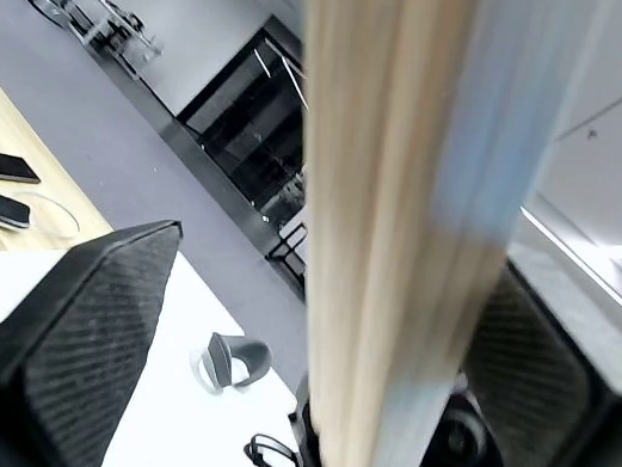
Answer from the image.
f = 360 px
| depth of pixel [71, 192] (centimeters) | 84.4 |
| distance camera to the long smooth wooden stick at [402, 166] (centimeters) | 4.4 |
| distance camera to pixel [111, 418] (centimeters) | 6.9 |
| distance camera to pixel [13, 379] (centimeters) | 4.6 |
